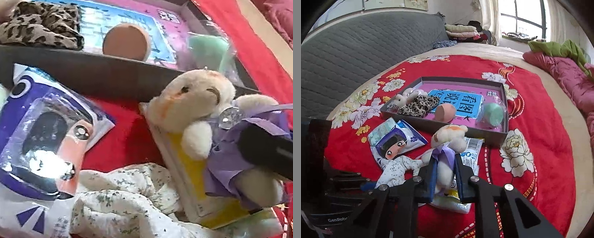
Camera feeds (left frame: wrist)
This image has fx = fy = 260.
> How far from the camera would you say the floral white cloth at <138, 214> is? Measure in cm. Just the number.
9.7
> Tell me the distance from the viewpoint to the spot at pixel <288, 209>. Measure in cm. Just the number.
20.3
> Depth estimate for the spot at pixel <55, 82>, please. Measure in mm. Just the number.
138
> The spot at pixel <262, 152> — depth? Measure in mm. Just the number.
124
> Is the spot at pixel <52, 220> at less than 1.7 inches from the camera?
No.
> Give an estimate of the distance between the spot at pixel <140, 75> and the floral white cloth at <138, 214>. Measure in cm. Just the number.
11.8
